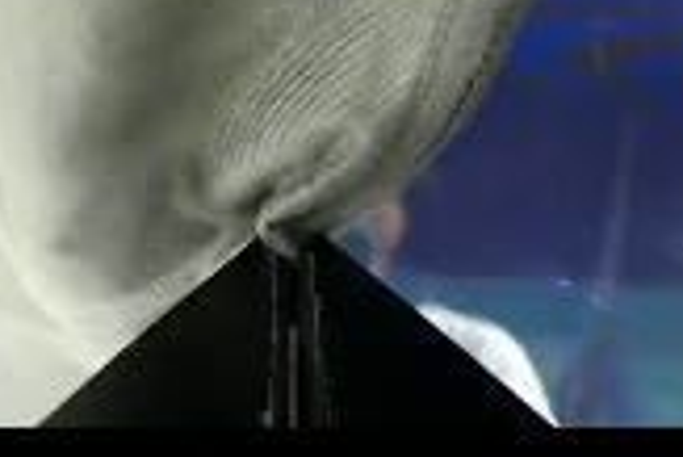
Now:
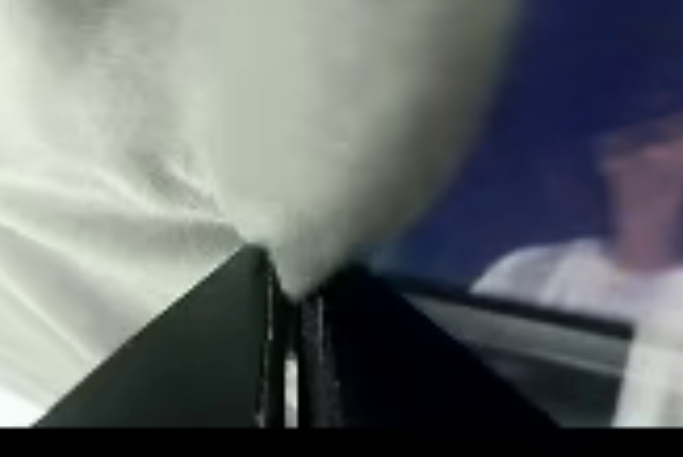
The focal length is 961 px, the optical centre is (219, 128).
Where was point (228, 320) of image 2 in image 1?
on the gripper
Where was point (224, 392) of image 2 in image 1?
on the gripper
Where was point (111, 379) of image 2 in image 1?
on the gripper
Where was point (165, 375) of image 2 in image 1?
on the gripper
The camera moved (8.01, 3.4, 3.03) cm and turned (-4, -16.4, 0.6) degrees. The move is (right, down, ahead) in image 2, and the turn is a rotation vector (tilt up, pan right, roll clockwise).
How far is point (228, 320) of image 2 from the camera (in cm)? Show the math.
In image 1: it moves with the camera, so can't triangulate
Depth ≈ 13.1 cm
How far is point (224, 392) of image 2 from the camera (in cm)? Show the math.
In image 1: it moves with the camera, so can't triangulate
Depth ≈ 11.2 cm
